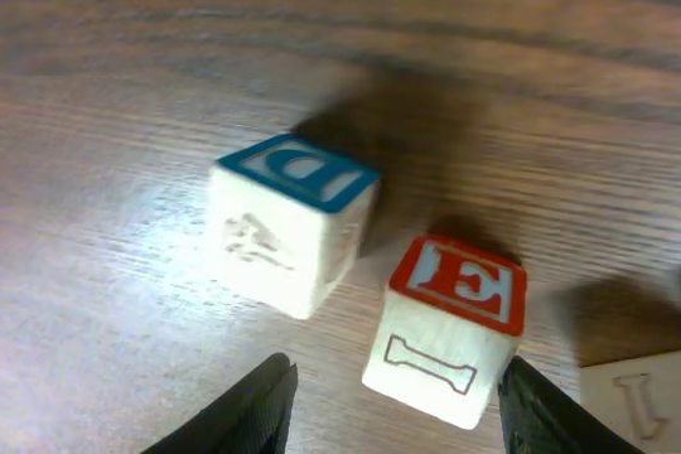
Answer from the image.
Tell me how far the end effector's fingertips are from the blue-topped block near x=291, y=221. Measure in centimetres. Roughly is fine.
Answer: 4
